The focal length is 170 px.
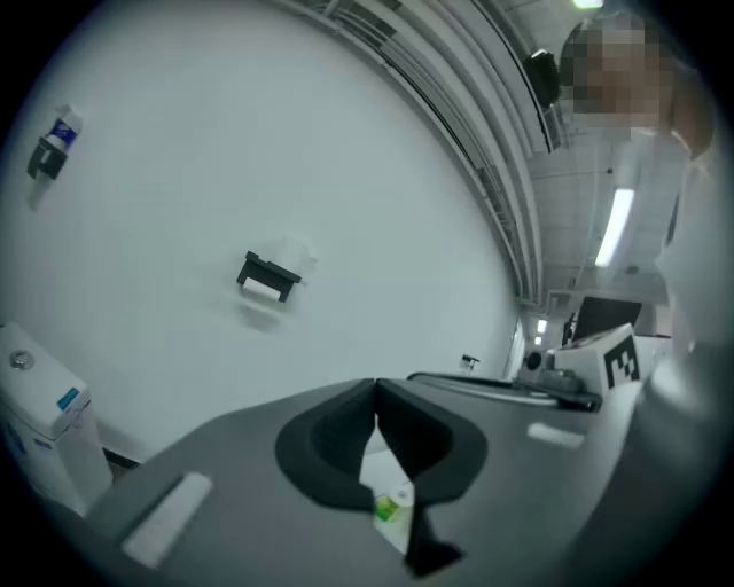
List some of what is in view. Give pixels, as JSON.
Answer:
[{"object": "holder", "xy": [267, 274]}]

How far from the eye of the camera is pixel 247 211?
285 millimetres

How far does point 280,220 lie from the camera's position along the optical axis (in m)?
0.33

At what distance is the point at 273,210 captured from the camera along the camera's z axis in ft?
1.03
